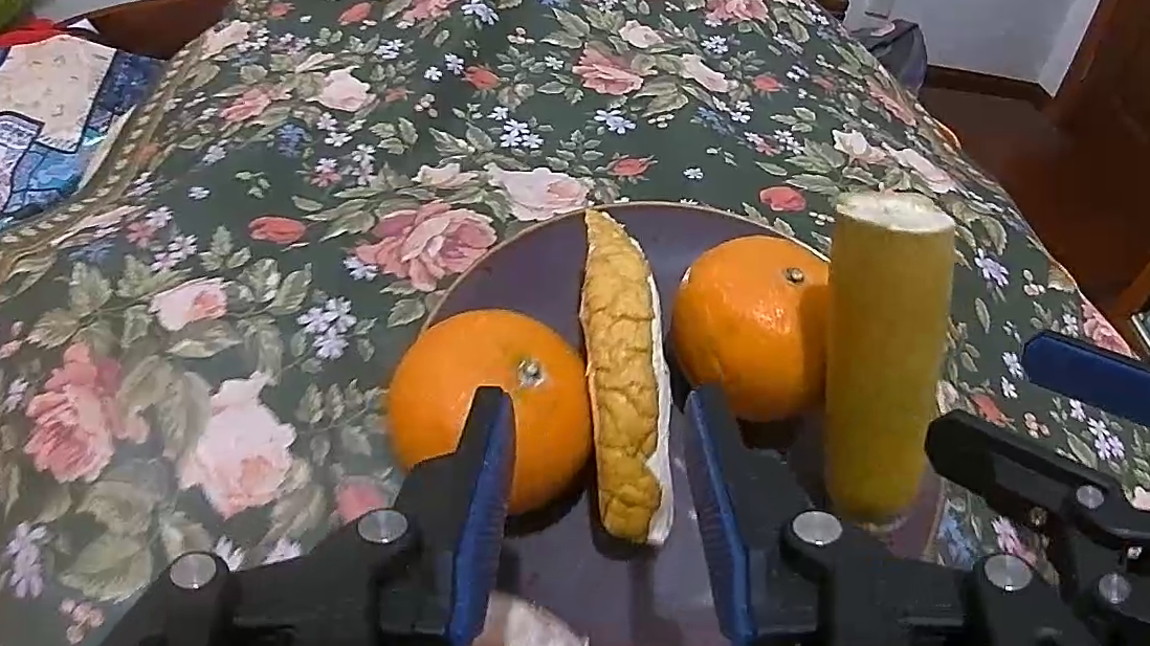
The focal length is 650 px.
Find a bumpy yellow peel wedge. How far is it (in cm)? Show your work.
Pixel: (619, 374)
Endpoints: (587, 381), (668, 373)
Apparent size = sqrt((668 - 587)**2 + (381 - 373)**2) = 81 px
True size ~ 2.3 cm
Distance from the camera = focal length * true size / apparent size = 650 * 2.3 / 81 = 18.5 cm
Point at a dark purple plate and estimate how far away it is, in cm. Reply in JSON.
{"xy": [685, 626], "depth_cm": 16.8}
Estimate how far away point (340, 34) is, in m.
0.457
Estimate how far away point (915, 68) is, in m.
1.389
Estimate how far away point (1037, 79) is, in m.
1.908
